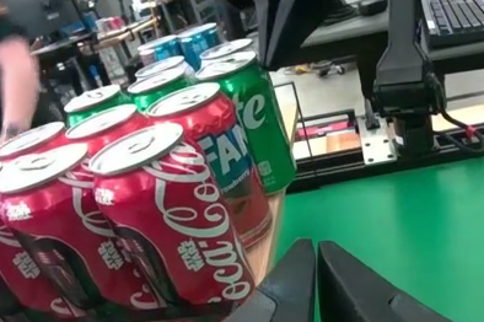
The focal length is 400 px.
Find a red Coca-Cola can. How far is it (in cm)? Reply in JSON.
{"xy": [49, 212], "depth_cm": 21.7}
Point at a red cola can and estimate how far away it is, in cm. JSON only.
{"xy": [159, 197], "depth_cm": 20.0}
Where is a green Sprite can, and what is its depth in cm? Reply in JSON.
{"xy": [235, 71], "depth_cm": 31.4}
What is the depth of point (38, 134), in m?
0.307
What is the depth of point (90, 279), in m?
0.243
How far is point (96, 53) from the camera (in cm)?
361.0
